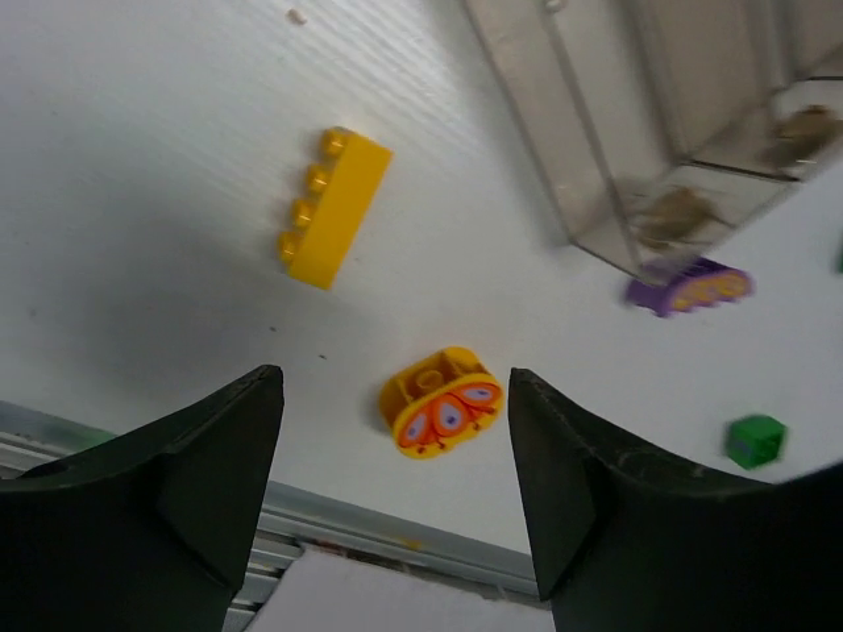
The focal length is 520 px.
**If the green lego at (x=756, y=435) were pushed sideways until it fit snugly against the yellow brick at (x=344, y=181), which way would it travel in the photo, right or left?**
Left.

**With the camera turned upside down around its lens axis, which side of the yellow brick at (x=344, y=181) would the green lego at (x=756, y=435) be on, left or right?**
Left.

**If pixel rows were numbered from the bottom of the photo upward, which of the green lego at (x=756, y=435) or the yellow brick at (x=344, y=181) would sit on a higher-numbered row?**
The yellow brick.

**Rotating the picture 90 degrees counterclockwise, which would sit farther left, the green lego at (x=756, y=435) or the purple lego at (x=706, y=283)?**
The purple lego.

**If you cut the photo in half but wanted to keep the purple lego at (x=706, y=283), which half would you keep, right or left?**
Right.

